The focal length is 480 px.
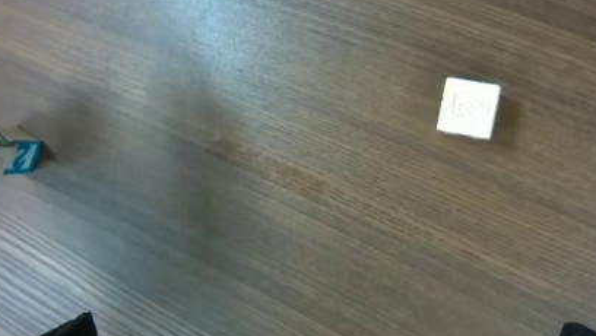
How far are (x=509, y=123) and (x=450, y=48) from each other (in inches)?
2.33

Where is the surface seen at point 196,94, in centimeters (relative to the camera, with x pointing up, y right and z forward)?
(5.3, -7.2, 34.6)

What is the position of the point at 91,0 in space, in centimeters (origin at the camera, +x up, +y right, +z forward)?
(12.8, -15.7, 37.0)

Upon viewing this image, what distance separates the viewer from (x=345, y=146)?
0.316 metres

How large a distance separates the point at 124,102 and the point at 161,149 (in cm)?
4.7

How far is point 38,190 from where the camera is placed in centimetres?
38.9

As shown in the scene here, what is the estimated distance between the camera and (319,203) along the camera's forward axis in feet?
1.055

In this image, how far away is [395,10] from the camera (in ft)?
0.997

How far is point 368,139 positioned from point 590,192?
0.454ft

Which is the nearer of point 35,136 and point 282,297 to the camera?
point 282,297

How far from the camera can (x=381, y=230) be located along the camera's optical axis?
12.19 inches

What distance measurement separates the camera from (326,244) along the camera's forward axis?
0.321 meters

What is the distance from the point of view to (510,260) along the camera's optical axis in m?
0.287

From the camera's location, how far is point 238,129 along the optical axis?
33.7 cm

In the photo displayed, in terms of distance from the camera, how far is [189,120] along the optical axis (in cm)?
34.8

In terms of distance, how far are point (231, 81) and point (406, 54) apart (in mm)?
123

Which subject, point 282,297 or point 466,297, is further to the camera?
point 282,297

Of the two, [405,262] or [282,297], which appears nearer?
[405,262]

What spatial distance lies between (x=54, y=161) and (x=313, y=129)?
21.2 centimetres

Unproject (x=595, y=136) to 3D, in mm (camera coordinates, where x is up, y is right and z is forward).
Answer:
(19, 178, 272)

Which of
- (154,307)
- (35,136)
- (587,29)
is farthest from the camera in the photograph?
(35,136)

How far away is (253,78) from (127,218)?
14.4 centimetres

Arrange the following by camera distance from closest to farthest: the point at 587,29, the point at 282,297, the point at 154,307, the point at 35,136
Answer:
the point at 587,29 → the point at 282,297 → the point at 154,307 → the point at 35,136
